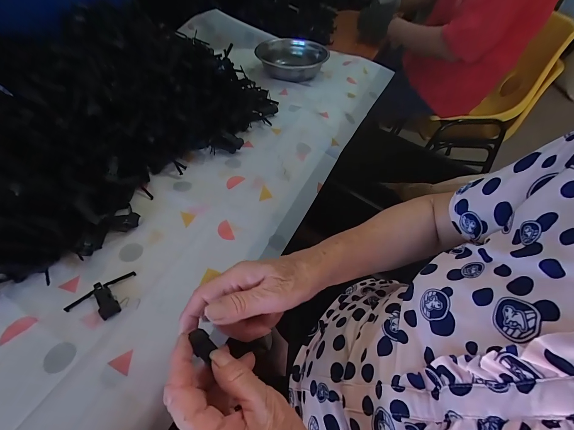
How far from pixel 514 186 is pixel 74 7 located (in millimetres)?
721

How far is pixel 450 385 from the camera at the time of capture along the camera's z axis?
0.197 metres

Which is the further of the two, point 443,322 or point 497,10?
point 497,10

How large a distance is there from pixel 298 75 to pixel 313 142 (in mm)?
275

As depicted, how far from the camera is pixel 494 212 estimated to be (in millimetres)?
269

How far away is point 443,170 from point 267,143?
2.900 ft

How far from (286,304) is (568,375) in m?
0.177

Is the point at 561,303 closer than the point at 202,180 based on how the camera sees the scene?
Yes

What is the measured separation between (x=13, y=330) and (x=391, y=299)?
445 mm

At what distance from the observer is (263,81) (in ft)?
2.462

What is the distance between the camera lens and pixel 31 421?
0.892 feet

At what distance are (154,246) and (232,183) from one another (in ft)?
0.553

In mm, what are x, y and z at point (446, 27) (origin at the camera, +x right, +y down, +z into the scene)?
(441, -519, 758)

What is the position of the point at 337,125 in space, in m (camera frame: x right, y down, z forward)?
(0.117, -0.208, 0.638)

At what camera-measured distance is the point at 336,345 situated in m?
0.314

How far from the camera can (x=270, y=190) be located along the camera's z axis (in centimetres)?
48.5

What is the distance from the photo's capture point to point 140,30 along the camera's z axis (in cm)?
52.0

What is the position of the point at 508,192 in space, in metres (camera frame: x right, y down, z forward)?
(0.207, -0.022, 0.256)

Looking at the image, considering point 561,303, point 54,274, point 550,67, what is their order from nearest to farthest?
point 561,303, point 54,274, point 550,67

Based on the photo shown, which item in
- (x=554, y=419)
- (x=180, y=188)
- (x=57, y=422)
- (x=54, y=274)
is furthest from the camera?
(x=180, y=188)

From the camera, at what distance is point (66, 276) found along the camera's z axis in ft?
1.216

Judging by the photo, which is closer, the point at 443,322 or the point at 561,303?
the point at 561,303

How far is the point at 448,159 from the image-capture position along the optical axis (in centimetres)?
109.9
